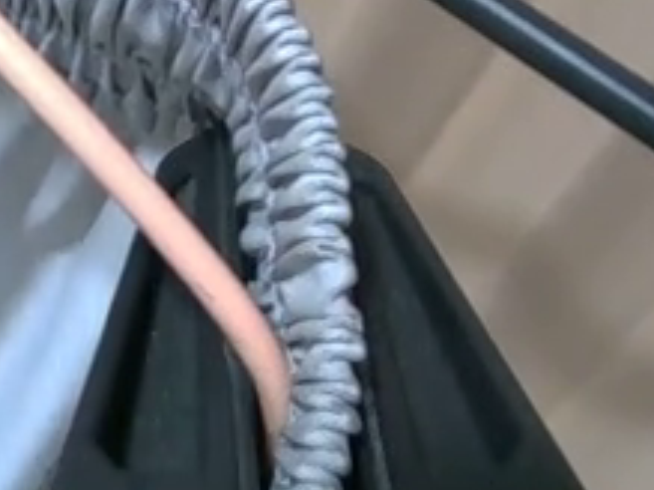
Q1. Work out how far the spot at column 419, row 58 is from the camera's viewpoint. (in cm)
A1. roughly 69.5cm

Q2. The spot at column 389, row 138: more than 150cm from the lens or not? Write 1 for yes and 0 for no.
A2. 0

Q3. Camera distance of the spot at column 604, row 222? (in cm)
A3. roughly 70.7cm

